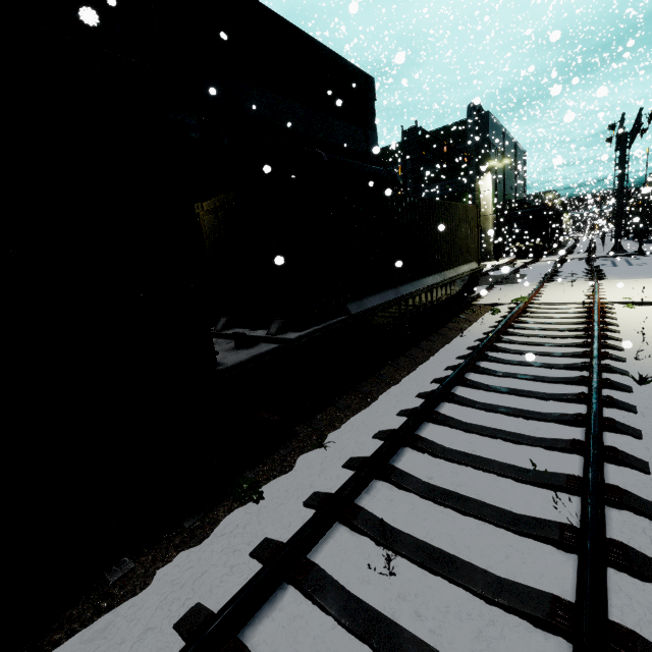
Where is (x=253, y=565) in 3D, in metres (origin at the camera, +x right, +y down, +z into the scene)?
(-0.68, 2.23, 3.03)

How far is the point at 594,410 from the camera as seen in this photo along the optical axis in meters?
4.38

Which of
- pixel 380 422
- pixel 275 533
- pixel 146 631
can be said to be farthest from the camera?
pixel 380 422

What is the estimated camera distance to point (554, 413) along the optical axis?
484cm

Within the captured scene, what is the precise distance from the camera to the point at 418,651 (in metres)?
2.21

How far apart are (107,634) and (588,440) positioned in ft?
17.5

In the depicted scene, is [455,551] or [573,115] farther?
[573,115]

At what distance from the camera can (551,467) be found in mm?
3814

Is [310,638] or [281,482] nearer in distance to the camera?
[310,638]

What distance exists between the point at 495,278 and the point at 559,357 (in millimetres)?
16936

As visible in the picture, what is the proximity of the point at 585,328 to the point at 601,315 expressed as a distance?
62.3 inches

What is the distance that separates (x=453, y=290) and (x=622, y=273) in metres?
13.6

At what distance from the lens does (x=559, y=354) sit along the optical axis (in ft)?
23.5

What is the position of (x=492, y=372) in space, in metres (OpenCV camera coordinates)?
(3.37, 0.94, 6.60)

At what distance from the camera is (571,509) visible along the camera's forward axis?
10.5ft

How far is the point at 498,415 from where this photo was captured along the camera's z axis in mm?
5102

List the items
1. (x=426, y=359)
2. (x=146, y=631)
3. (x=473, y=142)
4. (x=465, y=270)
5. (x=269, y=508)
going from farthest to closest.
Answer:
(x=473, y=142) → (x=465, y=270) → (x=426, y=359) → (x=269, y=508) → (x=146, y=631)

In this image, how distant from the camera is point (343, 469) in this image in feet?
14.0

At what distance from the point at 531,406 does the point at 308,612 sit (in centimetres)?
445

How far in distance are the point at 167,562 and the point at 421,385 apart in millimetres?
4966

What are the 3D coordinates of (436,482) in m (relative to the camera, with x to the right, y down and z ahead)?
(1.30, 1.84, 3.83)

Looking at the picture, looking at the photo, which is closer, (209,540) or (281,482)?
(209,540)

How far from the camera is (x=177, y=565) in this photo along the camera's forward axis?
3.27m
